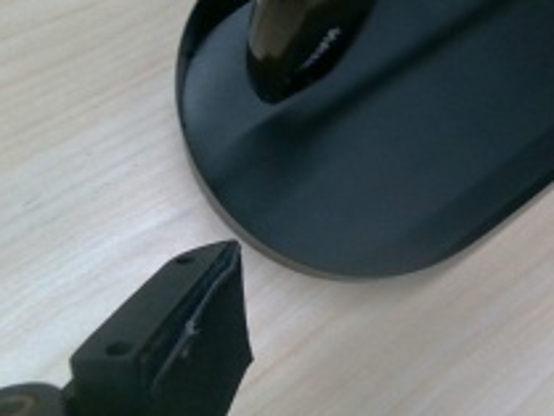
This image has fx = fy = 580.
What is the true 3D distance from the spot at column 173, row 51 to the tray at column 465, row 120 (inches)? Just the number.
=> 5.4
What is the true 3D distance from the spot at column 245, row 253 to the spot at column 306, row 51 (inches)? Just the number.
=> 3.8
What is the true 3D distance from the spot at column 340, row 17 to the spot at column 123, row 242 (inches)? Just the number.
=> 5.1
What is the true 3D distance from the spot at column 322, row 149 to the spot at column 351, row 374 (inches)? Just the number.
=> 3.9
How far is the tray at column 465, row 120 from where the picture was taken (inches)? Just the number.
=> 10.7
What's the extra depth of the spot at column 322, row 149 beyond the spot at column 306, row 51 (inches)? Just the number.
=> 2.9
